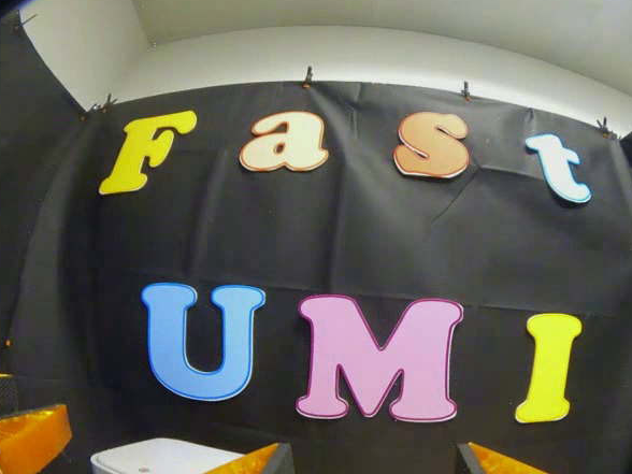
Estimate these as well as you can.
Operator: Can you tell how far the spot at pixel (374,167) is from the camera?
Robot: About 85.5 cm
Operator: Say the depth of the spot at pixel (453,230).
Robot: About 75.0 cm
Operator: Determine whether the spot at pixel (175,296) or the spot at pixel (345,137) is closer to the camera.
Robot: The spot at pixel (175,296)
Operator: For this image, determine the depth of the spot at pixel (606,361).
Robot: About 58.0 cm
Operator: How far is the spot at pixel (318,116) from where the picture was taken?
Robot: About 96.4 cm
